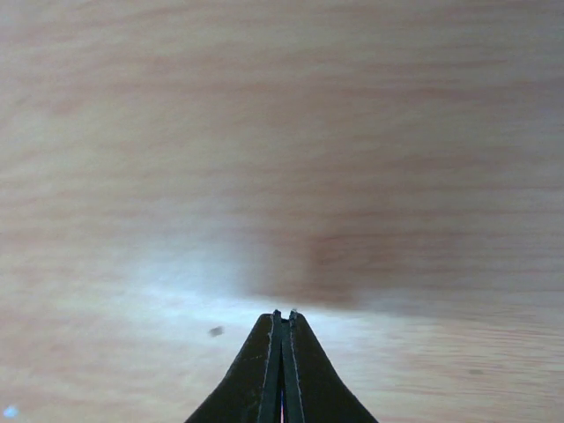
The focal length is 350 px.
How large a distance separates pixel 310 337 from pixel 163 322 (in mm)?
68

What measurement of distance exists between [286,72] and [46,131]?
80 millimetres

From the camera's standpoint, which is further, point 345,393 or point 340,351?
point 340,351

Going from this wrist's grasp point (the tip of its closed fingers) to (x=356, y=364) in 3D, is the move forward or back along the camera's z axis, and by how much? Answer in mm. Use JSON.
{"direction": "forward", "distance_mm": 23}

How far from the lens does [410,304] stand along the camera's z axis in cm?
11.1

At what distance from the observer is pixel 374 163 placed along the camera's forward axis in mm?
103

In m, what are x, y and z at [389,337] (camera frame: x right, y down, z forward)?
(0.036, 0.043, 0.114)

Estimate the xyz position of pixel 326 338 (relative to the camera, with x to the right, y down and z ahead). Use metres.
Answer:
(0.016, 0.044, 0.117)

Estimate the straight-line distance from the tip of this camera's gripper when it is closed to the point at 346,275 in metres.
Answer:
0.029

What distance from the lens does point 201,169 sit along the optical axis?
0.357 feet

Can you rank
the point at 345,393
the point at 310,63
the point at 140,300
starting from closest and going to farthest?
the point at 345,393, the point at 310,63, the point at 140,300

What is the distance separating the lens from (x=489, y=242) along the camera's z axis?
4.09 inches

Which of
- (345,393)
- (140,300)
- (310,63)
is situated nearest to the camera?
(345,393)

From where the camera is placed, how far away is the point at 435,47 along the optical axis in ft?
0.308

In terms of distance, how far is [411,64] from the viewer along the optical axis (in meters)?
0.095

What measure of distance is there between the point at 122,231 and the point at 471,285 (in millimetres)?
115

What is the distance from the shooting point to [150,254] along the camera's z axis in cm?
11.7

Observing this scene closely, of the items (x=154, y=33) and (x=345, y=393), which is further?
(x=154, y=33)

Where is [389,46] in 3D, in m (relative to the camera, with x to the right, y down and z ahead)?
(0.030, -0.045, 0.095)

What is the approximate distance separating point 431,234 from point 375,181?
0.078 ft

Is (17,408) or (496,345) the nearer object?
(496,345)

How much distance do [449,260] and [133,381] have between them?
12.1cm

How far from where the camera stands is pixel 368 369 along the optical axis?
11.8 centimetres

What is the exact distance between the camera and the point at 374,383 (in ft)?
0.390

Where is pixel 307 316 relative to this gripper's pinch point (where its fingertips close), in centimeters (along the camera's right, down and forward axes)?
(0.9, 0.2, 2.1)

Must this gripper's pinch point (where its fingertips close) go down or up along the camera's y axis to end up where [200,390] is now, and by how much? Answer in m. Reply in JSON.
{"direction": "down", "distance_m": 0.034}

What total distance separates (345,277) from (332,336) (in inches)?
0.86
